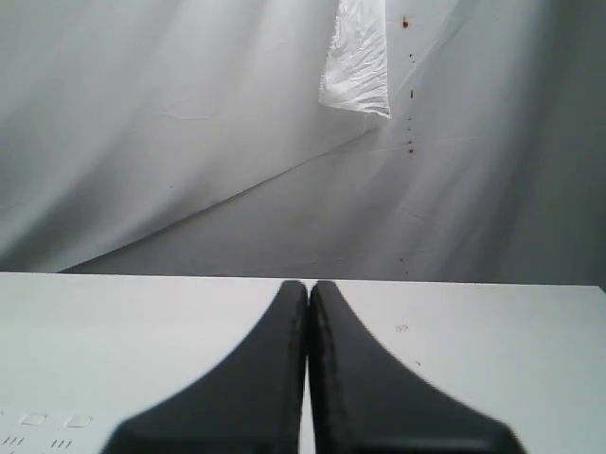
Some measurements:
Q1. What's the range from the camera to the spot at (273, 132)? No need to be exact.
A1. 102cm

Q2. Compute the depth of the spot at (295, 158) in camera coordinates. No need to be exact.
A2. 104cm

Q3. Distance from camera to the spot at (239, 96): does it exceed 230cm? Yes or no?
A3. no

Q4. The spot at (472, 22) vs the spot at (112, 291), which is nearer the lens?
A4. the spot at (112, 291)

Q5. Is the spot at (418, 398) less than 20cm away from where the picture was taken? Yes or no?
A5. yes

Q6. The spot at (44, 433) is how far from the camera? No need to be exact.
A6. 39cm

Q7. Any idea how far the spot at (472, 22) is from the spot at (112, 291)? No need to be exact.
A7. 82cm

